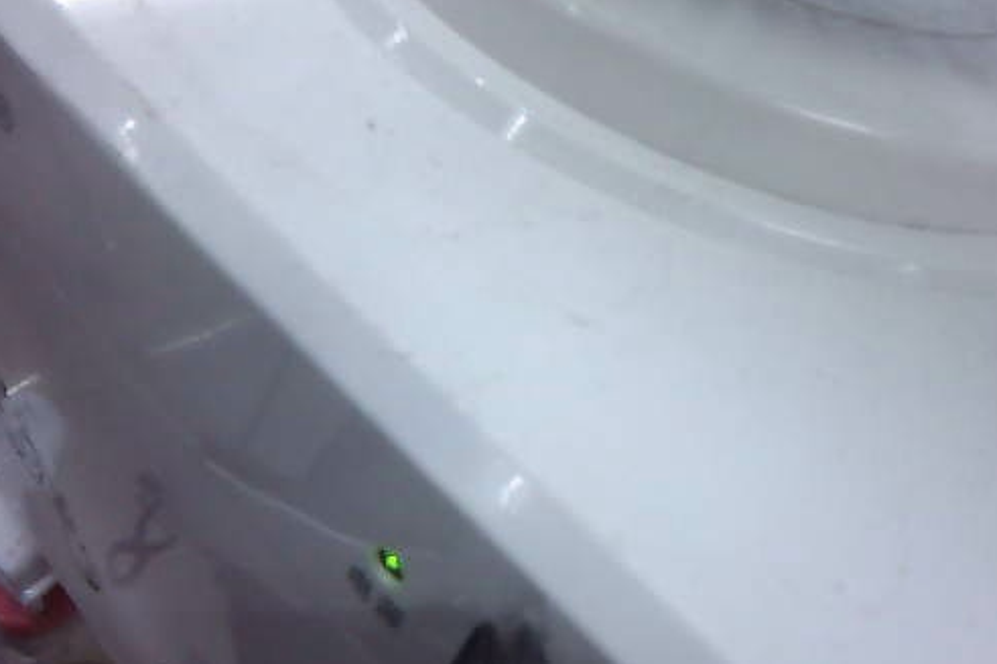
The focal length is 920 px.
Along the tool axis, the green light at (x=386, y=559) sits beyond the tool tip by 18 millimetres.
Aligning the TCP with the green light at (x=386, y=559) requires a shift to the left.
